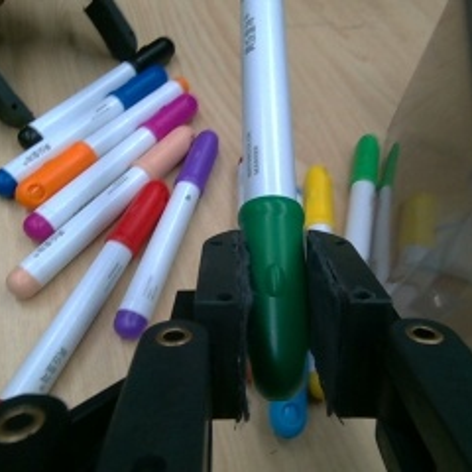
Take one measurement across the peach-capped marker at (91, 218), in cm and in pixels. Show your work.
True size ≈ 13.3 cm
Edges: (12, 292), (190, 128)
Size in pixels = sqrt((190 - 12)^2 + (292 - 128)^2) = 242 px
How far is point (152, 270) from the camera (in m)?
0.202
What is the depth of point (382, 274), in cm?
21.9
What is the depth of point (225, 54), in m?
0.332
